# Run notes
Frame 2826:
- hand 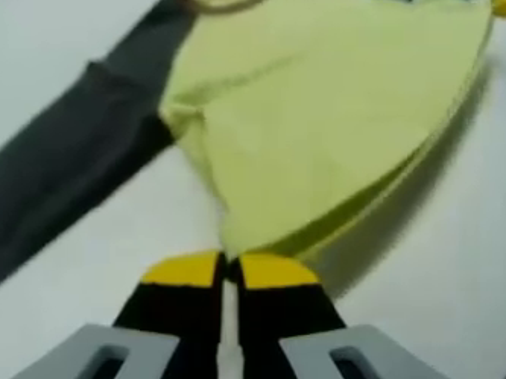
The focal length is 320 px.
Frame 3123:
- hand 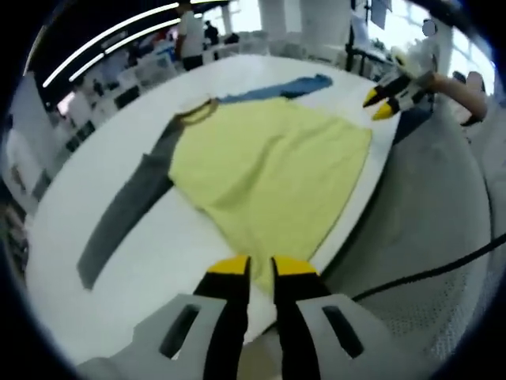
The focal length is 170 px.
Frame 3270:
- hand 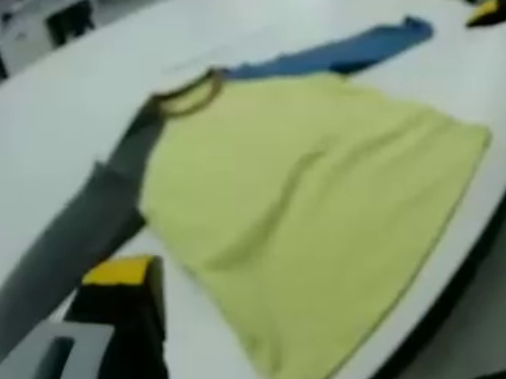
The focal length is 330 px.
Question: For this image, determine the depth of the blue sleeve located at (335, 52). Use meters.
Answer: 0.533 metres

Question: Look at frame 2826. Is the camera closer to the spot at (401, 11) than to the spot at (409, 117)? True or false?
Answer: false

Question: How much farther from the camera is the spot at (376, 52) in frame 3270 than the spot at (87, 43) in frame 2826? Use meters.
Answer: 0.208 metres

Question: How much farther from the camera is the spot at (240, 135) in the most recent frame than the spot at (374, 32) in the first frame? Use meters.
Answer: 0.164 metres

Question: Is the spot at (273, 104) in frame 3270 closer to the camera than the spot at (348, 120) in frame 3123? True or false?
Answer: false

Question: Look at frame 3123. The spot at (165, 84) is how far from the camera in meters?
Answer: 0.767 metres

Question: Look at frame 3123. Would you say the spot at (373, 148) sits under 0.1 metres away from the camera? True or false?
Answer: false

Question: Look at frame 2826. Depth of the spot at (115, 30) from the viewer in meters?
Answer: 0.311 metres

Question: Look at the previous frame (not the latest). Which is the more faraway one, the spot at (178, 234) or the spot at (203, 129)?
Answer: the spot at (203, 129)

